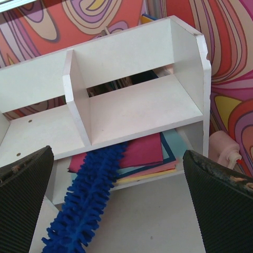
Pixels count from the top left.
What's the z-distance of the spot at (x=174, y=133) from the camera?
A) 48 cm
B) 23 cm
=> A
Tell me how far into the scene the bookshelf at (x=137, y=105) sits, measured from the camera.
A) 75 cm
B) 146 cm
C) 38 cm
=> C
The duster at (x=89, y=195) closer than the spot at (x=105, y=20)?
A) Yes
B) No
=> A
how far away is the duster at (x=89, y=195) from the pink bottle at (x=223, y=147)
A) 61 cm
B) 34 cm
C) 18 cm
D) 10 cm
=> B
